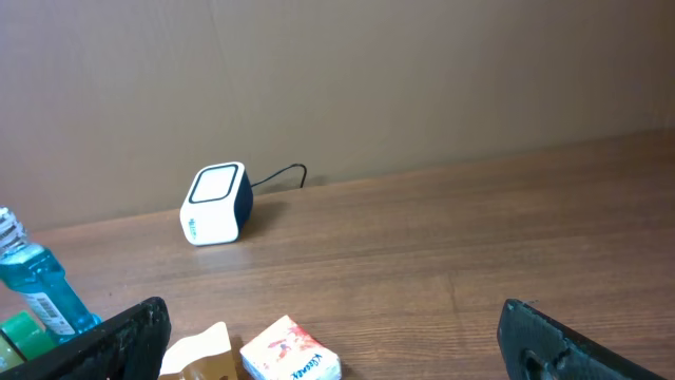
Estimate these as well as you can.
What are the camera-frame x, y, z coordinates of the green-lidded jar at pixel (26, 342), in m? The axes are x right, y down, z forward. (-0.295, 0.147, 0.326)
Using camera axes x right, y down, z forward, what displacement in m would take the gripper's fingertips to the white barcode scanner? (-0.173, -0.008, 0.408)
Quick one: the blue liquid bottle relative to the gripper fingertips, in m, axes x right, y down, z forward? (-0.273, 0.038, 0.212)
